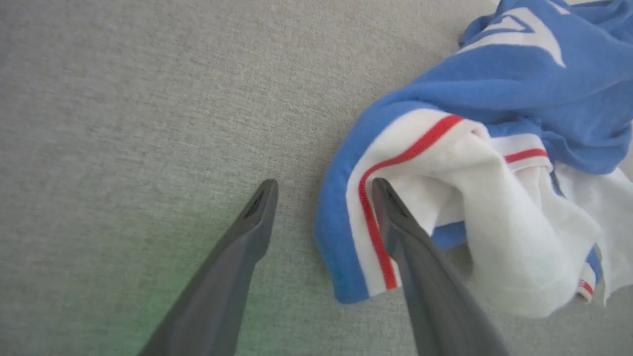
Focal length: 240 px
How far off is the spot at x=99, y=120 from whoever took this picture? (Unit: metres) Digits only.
0.091
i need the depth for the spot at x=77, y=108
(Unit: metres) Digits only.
0.089
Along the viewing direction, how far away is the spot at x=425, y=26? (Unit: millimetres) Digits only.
188
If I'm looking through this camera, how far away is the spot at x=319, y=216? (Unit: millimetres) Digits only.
95
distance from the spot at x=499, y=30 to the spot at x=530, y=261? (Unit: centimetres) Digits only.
11.1
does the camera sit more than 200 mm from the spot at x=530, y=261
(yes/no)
no
